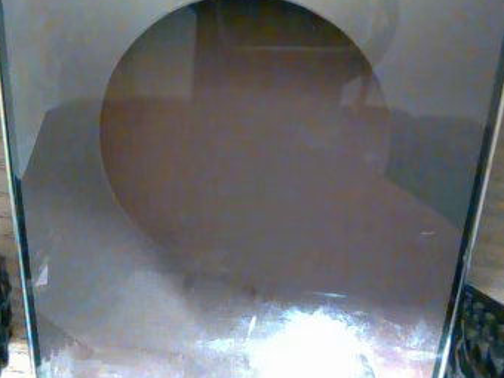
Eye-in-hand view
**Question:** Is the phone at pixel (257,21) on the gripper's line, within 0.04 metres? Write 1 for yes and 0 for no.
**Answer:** 0

